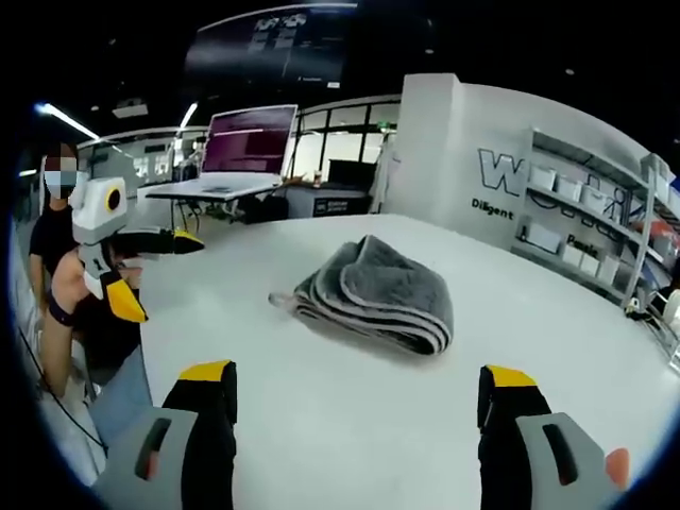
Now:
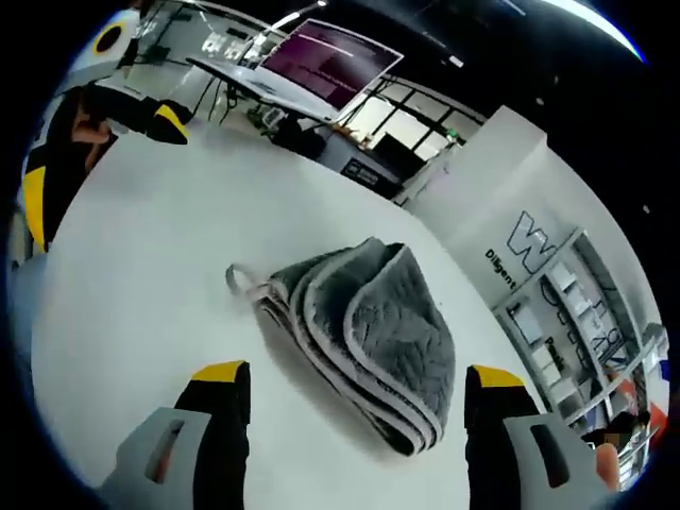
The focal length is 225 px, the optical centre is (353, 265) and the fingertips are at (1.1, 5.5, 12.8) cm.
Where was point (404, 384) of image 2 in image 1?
[396, 304]
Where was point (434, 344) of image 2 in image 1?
[413, 278]
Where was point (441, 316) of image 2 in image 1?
[416, 262]
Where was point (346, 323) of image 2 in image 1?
[343, 288]
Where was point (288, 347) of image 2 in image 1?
[324, 325]
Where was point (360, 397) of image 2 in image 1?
[374, 324]
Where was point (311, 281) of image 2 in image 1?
[316, 280]
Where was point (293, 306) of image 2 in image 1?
[313, 298]
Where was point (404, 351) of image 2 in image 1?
[391, 289]
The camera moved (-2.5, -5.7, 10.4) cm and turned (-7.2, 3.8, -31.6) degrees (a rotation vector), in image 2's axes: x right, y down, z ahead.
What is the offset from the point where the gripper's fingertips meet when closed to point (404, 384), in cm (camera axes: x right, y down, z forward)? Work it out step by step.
Same point in image 1: (396, 304)
Lens distortion: too large to triangulate
Depth by eye ≈ 13.9 cm
Right of the camera ≈ 3.6 cm
Down from the camera ≈ 8.3 cm
From the fingertips = (right, down, depth) - fingertips = (3.6, 8.3, 13.9) - (1.1, 5.5, 12.8) = (2.5, 2.8, 1.1) cm
Would closing now pinch that exact spot? no
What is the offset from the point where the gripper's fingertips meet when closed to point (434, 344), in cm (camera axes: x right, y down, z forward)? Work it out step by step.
Same point in image 1: (413, 278)
Lens distortion: too large to triangulate
Depth by eye ≈ 18.0 cm
Right of the camera ≈ 7.1 cm
Down from the camera ≈ 6.9 cm
From the fingertips = (right, down, depth) - fingertips = (7.1, 6.9, 18.0) - (1.1, 5.5, 12.8) = (6.0, 1.4, 5.2) cm
Would closing now pinch that exact spot? no
